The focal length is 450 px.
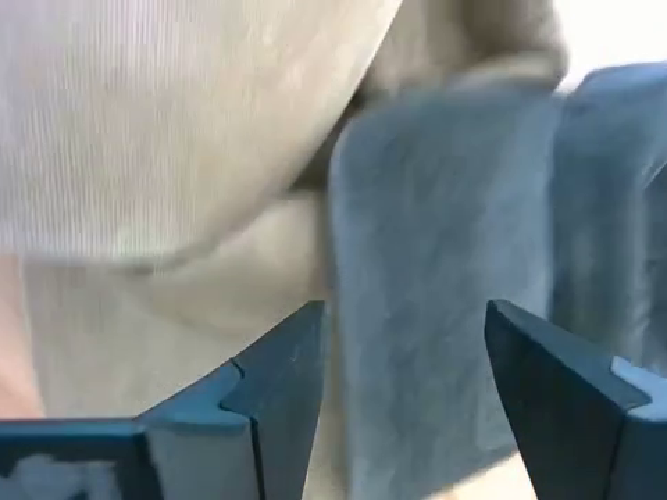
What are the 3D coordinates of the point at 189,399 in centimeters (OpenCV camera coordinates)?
(-1.9, 2.0, 6.3)

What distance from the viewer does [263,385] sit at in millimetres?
66

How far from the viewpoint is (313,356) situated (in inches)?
3.39

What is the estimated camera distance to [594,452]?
0.208 ft

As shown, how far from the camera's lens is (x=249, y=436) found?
0.183 ft

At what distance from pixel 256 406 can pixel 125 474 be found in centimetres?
2.5

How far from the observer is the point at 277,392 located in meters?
0.066

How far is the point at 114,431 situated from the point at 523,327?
75 millimetres

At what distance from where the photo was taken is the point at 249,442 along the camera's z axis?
0.056 metres

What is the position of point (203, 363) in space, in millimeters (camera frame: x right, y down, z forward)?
(-47, 41, 168)

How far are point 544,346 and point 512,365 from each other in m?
0.015

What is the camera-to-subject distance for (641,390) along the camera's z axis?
0.200 feet

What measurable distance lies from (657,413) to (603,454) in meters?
0.011

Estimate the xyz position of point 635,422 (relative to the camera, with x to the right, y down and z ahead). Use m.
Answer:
(0.039, 0.022, 0.054)

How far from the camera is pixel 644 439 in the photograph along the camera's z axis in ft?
0.174

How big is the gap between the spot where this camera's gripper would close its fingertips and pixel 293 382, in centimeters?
4.3

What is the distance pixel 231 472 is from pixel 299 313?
48mm

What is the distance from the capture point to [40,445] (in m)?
0.036

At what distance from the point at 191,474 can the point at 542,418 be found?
6.3 cm
